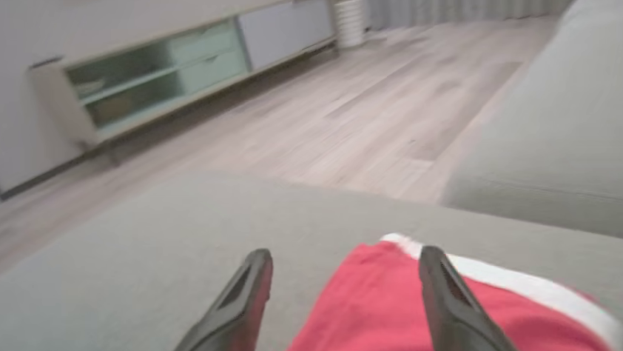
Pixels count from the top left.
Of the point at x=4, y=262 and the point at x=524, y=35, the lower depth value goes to the point at x=4, y=262.
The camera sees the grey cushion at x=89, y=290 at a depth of 0.4 meters.
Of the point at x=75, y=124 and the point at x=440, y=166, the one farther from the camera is the point at x=75, y=124.
